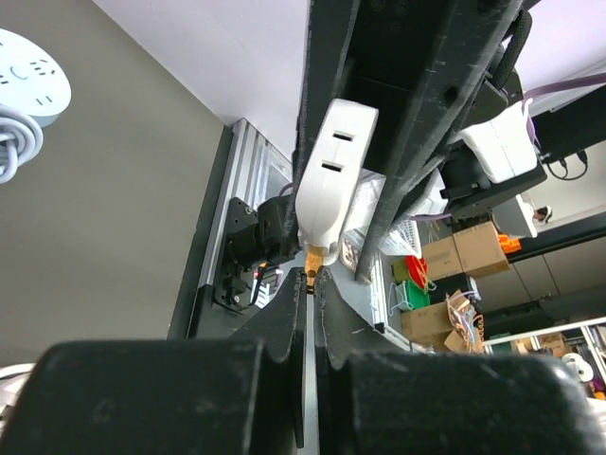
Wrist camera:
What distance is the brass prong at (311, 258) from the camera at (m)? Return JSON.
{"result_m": 0.132}

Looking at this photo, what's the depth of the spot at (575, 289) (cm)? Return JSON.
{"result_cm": 414.2}

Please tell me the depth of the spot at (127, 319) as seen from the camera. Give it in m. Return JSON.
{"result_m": 0.416}

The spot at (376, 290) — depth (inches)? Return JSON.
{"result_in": 39.7}

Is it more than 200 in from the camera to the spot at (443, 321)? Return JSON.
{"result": false}

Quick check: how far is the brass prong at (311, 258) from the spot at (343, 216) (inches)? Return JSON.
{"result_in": 0.8}

